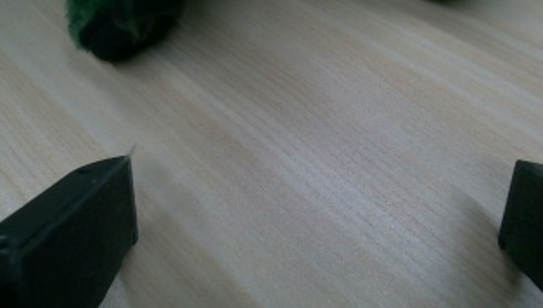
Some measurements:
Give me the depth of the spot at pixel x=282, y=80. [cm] approx. 11.9 centimeters
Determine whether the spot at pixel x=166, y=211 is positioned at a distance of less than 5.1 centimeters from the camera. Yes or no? no
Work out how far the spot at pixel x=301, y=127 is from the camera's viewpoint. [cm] approx. 11.1 centimeters
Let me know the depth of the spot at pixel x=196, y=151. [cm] approx. 10.9 centimeters
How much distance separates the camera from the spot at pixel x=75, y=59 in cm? approx. 12.4 centimeters
